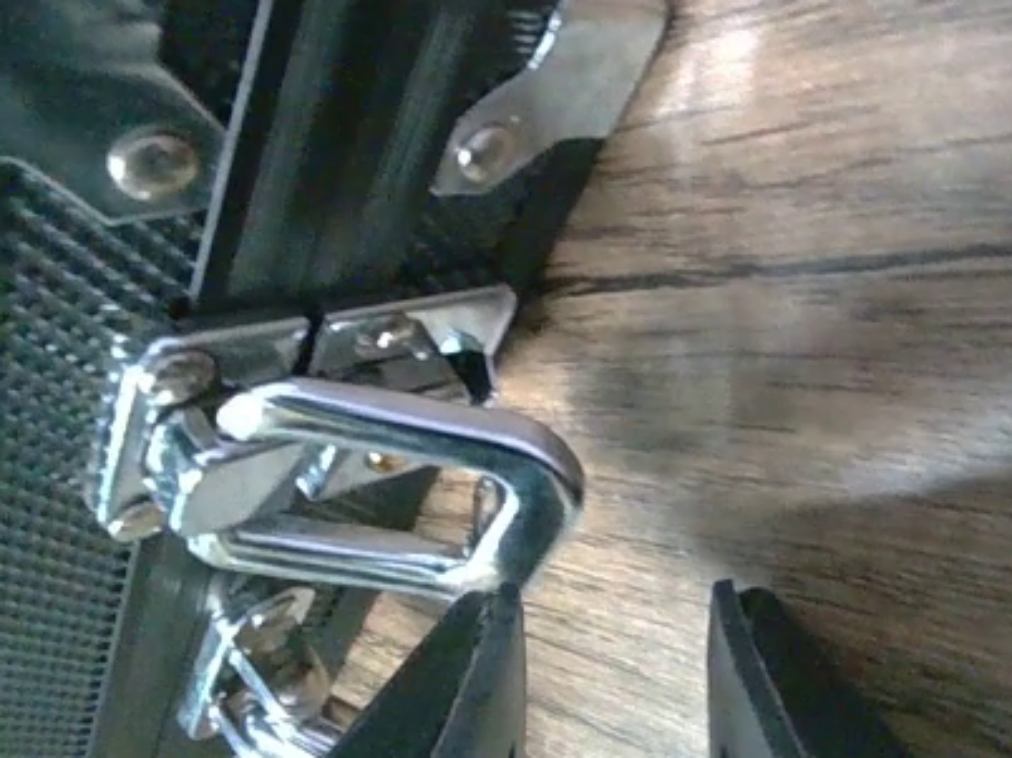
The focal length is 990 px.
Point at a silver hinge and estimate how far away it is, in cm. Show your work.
Position in the image: (242, 424)
Opposite edges: (90, 500), (548, 431)
Size in the image = sqrt((548 - 90)**2 + (500 - 431)**2) = 463 px
Actual size ~ 4.2 cm
Depth = focal length * actual size / size in the image = 990 * 4.2 / 463 = 9.0 cm
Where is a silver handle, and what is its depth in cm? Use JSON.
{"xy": [499, 444], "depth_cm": 8.7}
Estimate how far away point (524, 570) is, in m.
0.094
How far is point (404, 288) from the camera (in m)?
0.096
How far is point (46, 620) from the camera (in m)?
0.103
